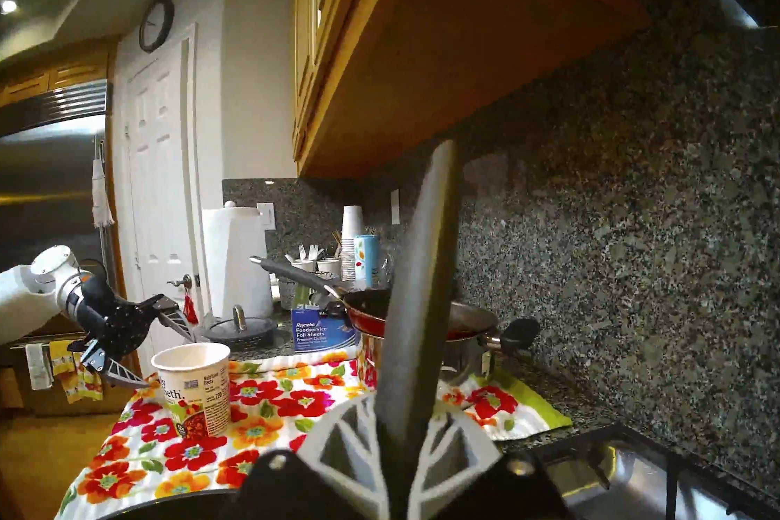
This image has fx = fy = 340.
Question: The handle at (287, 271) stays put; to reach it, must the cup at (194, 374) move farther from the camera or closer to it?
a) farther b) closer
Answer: a)

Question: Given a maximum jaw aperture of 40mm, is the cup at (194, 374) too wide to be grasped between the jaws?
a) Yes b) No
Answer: a)

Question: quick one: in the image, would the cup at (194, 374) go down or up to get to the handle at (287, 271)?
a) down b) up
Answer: b)

